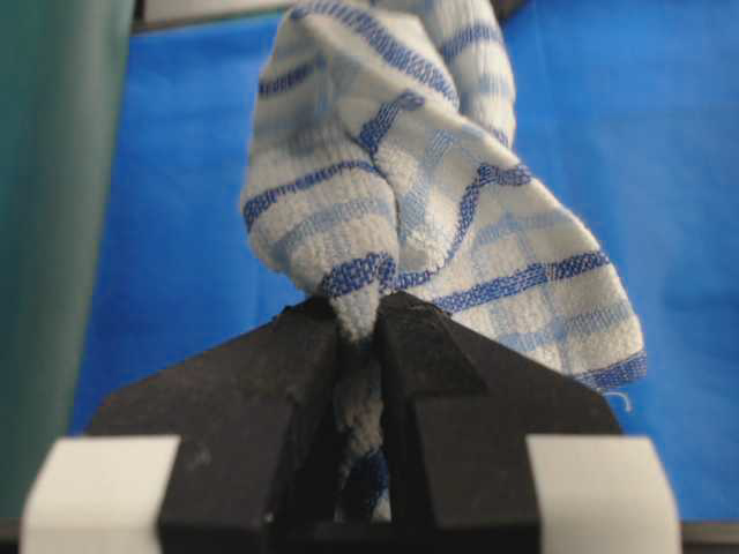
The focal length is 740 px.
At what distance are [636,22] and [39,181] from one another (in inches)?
22.00

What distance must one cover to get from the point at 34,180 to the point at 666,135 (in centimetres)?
53.8

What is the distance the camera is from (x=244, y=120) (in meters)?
0.72

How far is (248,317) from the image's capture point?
61.7 centimetres

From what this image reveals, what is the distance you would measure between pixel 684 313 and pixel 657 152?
0.15m

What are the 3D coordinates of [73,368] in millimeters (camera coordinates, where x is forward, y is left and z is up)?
(649, 251, -86)

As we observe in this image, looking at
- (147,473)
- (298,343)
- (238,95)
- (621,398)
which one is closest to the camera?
(147,473)

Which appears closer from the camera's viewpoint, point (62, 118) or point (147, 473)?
point (147, 473)

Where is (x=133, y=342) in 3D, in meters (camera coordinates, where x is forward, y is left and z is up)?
(0.625, 0.190, -0.060)

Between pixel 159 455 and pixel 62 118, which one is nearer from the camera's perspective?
pixel 159 455

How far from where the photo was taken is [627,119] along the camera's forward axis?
650 millimetres

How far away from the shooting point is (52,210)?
62.2 centimetres

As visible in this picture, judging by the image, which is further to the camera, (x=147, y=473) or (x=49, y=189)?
(x=49, y=189)

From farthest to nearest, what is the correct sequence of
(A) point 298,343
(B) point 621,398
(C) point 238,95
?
(C) point 238,95 → (B) point 621,398 → (A) point 298,343

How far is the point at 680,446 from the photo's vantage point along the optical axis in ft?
1.67

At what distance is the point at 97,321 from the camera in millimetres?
641

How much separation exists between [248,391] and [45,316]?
57.0 cm

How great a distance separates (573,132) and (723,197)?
13.7 centimetres

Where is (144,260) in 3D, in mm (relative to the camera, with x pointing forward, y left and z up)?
(665, 191, 11)

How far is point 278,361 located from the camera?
0.349 feet

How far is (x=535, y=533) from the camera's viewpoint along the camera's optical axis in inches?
2.85

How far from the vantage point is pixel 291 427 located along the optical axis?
3.44 inches

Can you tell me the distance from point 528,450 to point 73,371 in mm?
632
